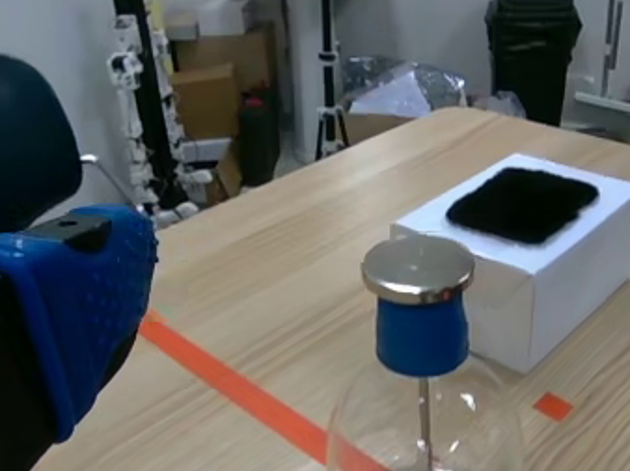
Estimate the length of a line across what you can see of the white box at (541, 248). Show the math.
Real size ≈ 12.7 cm
Endpoints: (487, 170), (588, 315)
Size in the image = √((588 - 487)² + (315 - 170)²) = 177 px
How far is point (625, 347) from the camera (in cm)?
50.1
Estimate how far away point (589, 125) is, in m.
2.837
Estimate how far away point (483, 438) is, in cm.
31.6
